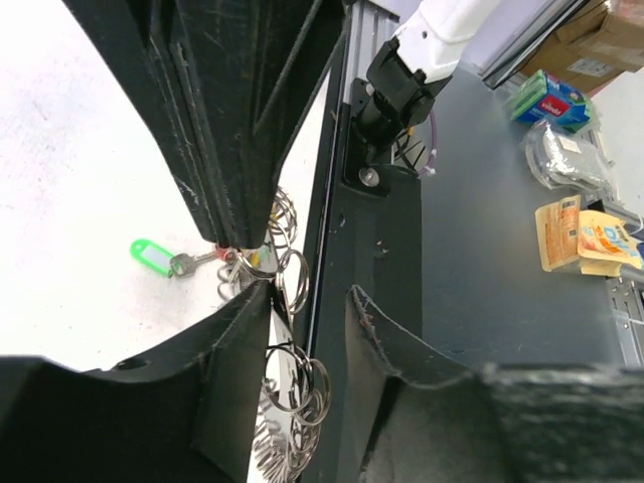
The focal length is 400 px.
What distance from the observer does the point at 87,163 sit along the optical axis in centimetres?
39.5

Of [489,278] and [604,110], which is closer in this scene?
[489,278]

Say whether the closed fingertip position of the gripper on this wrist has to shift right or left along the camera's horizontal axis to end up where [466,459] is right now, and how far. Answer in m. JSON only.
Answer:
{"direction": "right", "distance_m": 0.019}

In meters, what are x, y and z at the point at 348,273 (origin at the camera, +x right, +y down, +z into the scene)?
(0.034, 0.032, 0.466)

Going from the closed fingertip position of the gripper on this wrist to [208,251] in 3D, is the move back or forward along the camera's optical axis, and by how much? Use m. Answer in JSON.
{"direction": "forward", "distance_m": 0.260}

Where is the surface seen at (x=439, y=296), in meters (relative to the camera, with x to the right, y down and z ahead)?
(0.153, 0.065, 0.508)

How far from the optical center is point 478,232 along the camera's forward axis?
583mm

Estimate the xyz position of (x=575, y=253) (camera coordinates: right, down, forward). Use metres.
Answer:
(0.361, 0.010, 0.554)

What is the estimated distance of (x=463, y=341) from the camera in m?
0.495

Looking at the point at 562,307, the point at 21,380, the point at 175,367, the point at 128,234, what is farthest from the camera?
the point at 562,307

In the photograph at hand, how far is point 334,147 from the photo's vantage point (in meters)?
0.539

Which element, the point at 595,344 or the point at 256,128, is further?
the point at 595,344

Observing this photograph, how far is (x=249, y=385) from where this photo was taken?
0.114 m

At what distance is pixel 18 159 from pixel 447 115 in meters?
0.601

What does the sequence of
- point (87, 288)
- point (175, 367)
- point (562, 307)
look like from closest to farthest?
point (175, 367), point (87, 288), point (562, 307)

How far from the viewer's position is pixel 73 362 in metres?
0.324

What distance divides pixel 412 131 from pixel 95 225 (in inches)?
17.60

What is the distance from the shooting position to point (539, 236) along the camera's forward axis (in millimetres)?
624

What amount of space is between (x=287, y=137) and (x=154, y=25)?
4.2 cm

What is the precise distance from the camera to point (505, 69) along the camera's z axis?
73.5cm

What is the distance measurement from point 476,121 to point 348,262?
1.339 feet

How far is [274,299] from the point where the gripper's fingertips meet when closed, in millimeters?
15

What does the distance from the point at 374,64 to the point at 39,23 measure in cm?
37.9

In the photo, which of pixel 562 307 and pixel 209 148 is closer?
pixel 209 148

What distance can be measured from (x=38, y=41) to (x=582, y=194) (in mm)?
837

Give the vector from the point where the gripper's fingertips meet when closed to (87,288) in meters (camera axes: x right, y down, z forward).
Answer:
(-0.203, 0.021, 0.201)

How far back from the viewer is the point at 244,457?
0.109 m
